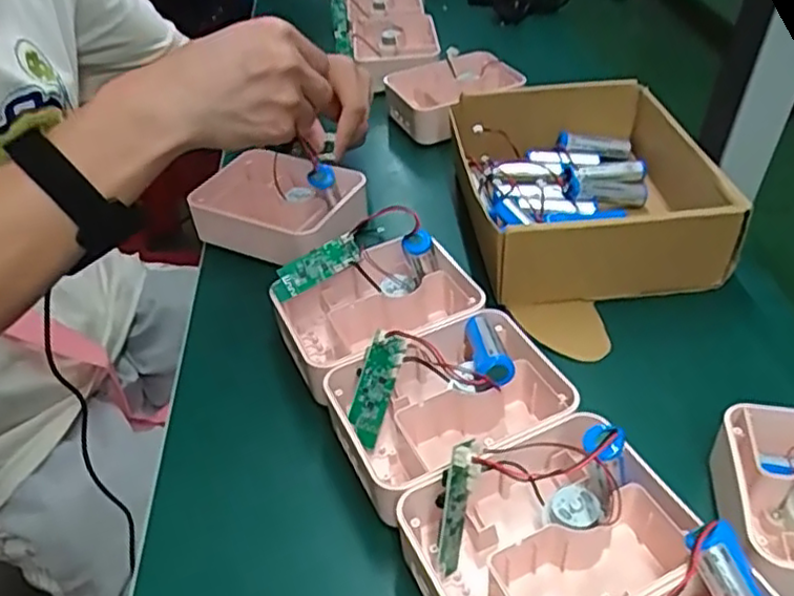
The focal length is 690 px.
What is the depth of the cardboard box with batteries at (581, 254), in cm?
57.1
